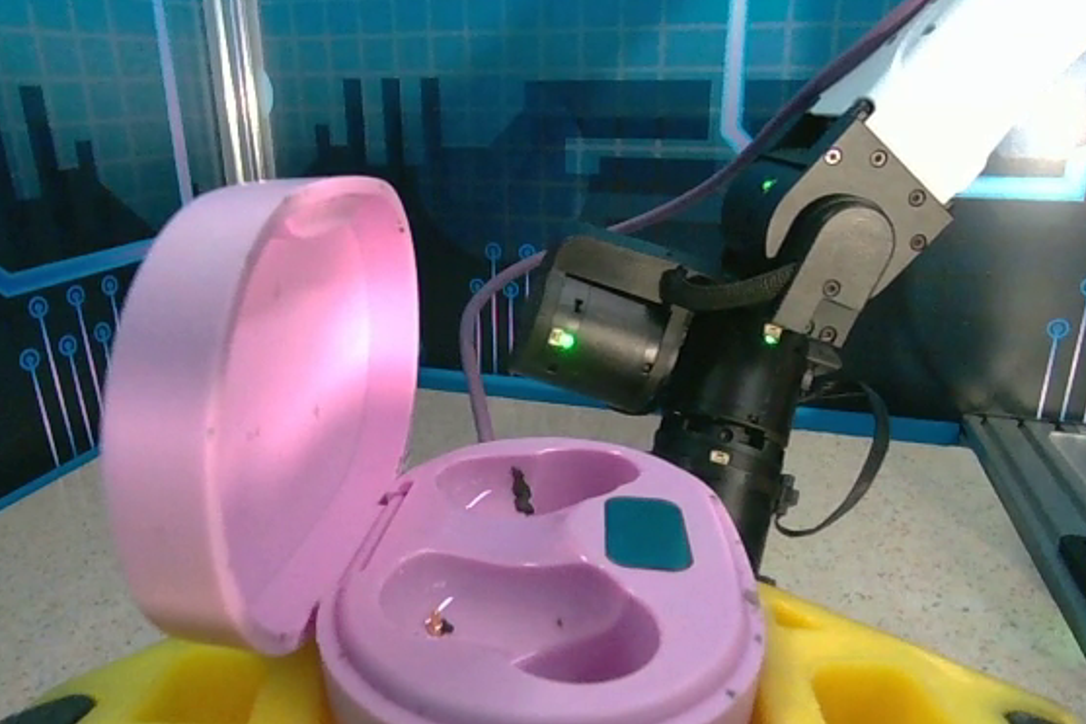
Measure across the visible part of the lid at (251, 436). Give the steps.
True size ≈ 3.7 cm
Opposite edges: (215, 641), (298, 180)
Apparent size = √((298 − 215)² + (641 − 180)²) = 468 px
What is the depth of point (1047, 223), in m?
0.628
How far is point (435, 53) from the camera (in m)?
0.731
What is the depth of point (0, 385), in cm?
58.6
